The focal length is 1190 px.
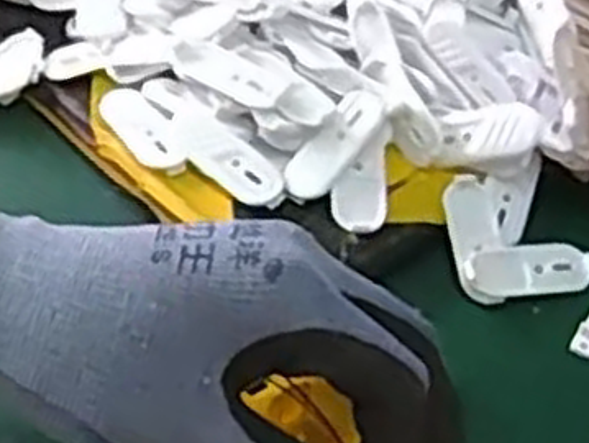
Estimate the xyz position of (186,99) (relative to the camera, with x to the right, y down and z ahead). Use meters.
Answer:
(-0.041, -0.046, 0.465)

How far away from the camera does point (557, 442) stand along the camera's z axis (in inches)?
15.14

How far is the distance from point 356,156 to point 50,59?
0.138 meters

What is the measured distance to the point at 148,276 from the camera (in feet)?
1.042

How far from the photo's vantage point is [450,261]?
1.399ft

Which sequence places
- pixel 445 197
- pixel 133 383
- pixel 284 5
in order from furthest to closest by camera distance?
pixel 284 5 > pixel 445 197 > pixel 133 383

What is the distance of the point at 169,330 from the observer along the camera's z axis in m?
0.312

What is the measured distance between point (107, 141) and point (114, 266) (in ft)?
0.498

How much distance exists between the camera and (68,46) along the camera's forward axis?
0.496 metres

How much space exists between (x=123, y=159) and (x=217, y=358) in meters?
0.163

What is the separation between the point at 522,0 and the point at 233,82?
0.117 m

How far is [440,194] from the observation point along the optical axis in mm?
439

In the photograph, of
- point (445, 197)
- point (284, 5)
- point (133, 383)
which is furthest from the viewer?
point (284, 5)

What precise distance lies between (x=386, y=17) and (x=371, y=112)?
49 mm

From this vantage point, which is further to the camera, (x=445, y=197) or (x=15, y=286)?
(x=445, y=197)

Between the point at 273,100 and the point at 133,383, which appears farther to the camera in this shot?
the point at 273,100

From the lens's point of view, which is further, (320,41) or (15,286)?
(320,41)

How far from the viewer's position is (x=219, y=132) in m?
0.451

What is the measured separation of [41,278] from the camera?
31.9 centimetres

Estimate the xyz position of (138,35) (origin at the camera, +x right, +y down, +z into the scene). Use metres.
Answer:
(-0.062, -0.075, 0.493)

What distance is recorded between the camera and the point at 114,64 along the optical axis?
48.7 cm

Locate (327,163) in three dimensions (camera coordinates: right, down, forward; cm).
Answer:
(1.2, -2.1, 44.1)

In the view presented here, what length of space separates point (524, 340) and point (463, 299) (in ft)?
0.086
